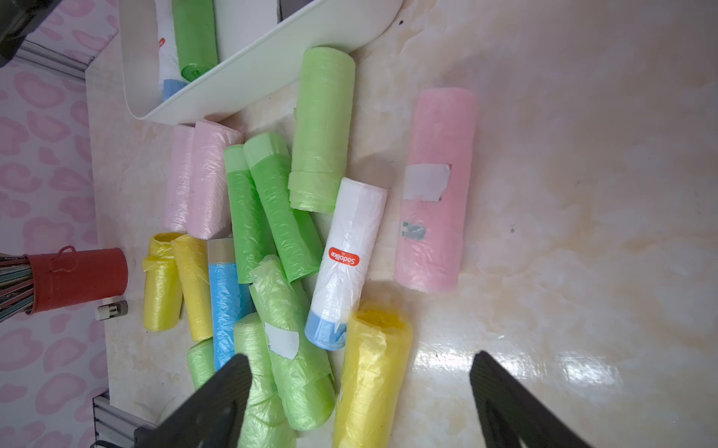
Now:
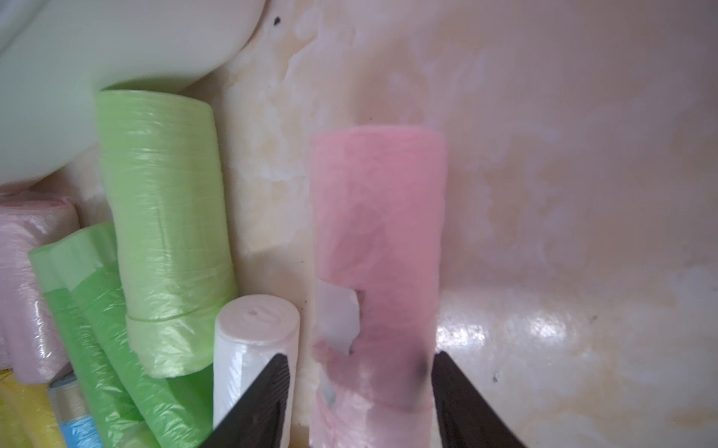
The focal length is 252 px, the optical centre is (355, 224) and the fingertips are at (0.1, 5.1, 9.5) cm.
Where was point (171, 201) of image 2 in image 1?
[333, 107]
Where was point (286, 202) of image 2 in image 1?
[388, 124]
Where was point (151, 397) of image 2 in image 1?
[286, 234]
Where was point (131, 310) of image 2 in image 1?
[295, 167]
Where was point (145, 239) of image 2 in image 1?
[315, 124]
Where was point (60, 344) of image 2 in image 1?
[222, 214]
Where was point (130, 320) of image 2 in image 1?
[293, 173]
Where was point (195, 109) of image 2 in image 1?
[352, 63]
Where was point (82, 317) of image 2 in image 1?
[250, 185]
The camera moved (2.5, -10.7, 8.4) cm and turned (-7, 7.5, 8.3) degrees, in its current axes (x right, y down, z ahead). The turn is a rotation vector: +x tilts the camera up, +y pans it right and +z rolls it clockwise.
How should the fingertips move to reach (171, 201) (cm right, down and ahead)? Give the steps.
Match in image 1: (333, 107)
Lens distortion: small, but non-square pixels can throw off triangulation
Depth by eye ≈ 12.1 cm
Right of the camera = (x − centre x) × depth ÷ focal length = (171 − 355) × 12.1 ÷ 252 = -8.8 cm
Down from the camera = (y − centre y) × depth ÷ focal length = (201 − 224) × 12.1 ÷ 252 = -1.1 cm
Offset = (right, down, depth) − fingertips = (-8.8, -1.1, 12.1) − (0.1, 5.1, 9.5) = (-8.9, -6.2, 2.6) cm
Between the fingers? no
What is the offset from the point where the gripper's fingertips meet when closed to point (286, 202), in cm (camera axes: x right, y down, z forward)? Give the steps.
Match in image 1: (388, 124)
Lens distortion: small, but non-square pixels can throw off triangulation
Depth by eye ≈ 14.3 cm
Right of the camera = (x − centre x) × depth ÷ focal length = (286 − 355) × 14.3 ÷ 252 = -3.9 cm
Down from the camera = (y − centre y) × depth ÷ focal length = (202 − 224) × 14.3 ÷ 252 = -1.2 cm
Offset = (right, down, depth) − fingertips = (-3.9, -1.2, 14.3) − (0.1, 5.1, 9.5) = (-4.0, -6.3, 4.8) cm
Between the fingers? no
